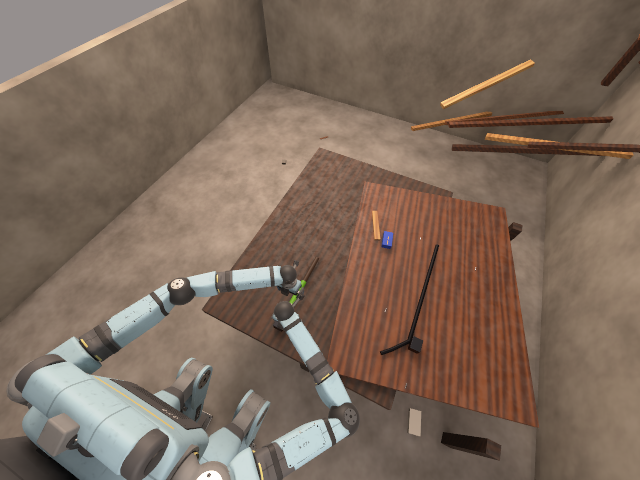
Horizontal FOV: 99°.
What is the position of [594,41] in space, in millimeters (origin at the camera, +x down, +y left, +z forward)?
(-1529, -2114, 2117)

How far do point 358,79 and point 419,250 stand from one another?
241.0 centimetres

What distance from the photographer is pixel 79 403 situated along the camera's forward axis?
571 mm

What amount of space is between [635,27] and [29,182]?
4317 millimetres

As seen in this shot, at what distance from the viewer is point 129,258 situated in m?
2.220

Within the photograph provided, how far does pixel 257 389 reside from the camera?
1746 mm

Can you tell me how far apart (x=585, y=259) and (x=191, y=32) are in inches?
139.81

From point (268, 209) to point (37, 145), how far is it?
1.566m

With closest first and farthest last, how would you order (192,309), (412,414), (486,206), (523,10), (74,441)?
(74,441)
(412,414)
(486,206)
(192,309)
(523,10)

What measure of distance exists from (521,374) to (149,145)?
3.112 meters

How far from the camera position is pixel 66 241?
83.78 inches

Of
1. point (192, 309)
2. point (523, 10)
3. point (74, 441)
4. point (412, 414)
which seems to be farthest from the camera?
point (523, 10)

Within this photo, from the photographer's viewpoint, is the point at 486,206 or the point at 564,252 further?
the point at 564,252

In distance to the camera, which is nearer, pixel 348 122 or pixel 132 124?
pixel 132 124

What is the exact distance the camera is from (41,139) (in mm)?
1755

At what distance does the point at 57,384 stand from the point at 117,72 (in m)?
2.278

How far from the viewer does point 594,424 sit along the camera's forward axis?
134.1 cm

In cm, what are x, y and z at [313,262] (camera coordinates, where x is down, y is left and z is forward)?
(13.0, 3.8, 159.1)

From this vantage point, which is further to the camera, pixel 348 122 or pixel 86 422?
pixel 348 122

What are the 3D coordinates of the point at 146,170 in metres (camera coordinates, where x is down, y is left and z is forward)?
(-0.640, 1.597, 2.530)

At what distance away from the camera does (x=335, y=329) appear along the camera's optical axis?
4.550 feet

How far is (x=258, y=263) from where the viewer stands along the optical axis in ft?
5.277

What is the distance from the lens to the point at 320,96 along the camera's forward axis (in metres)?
3.506
